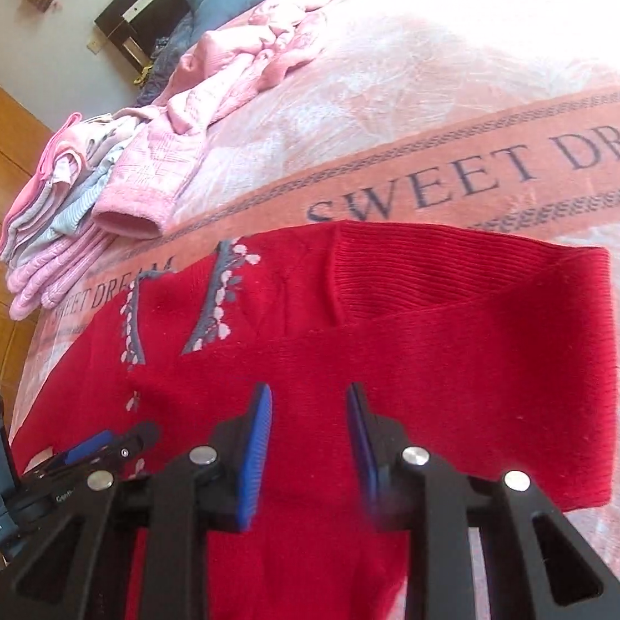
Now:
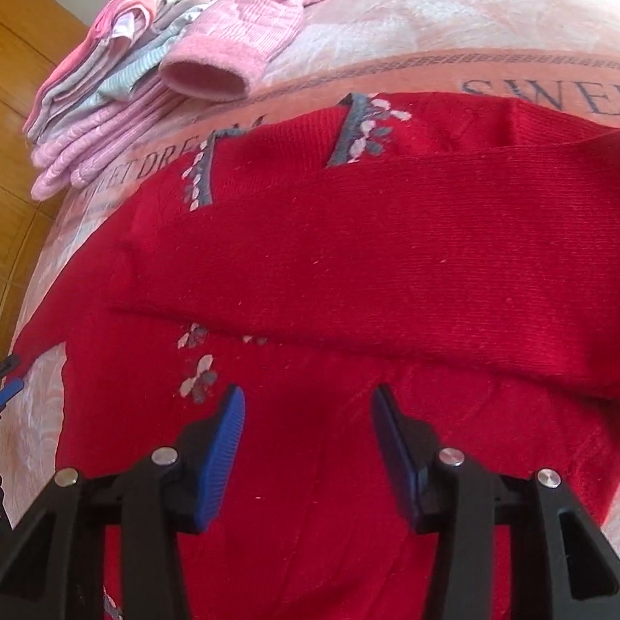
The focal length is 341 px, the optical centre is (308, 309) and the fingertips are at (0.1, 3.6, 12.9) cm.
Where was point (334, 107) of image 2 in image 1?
[209, 257]
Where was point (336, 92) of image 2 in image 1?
[218, 234]
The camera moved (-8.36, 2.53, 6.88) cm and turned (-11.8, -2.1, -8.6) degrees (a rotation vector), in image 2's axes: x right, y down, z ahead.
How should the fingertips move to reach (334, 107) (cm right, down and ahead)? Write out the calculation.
Match in image 1: (209, 257)
Lens distortion: too large to triangulate
Depth ≈ 20.8 cm
Right of the camera ≈ 1.9 cm
Down from the camera ≈ -14.1 cm
Offset = (right, down, depth) − fingertips = (1.9, -14.1, 20.8) − (0.1, 3.6, 12.9) = (1.8, -17.7, 7.9) cm
Between the fingers? no
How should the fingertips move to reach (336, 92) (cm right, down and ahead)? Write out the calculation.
Match in image 1: (218, 234)
Lens distortion: too large to triangulate
Depth ≈ 24.0 cm
Right of the camera ≈ 2.3 cm
Down from the camera ≈ -17.9 cm
Offset = (right, down, depth) − fingertips = (2.3, -17.9, 24.0) − (0.1, 3.6, 12.9) = (2.2, -21.5, 11.1) cm
Between the fingers? no
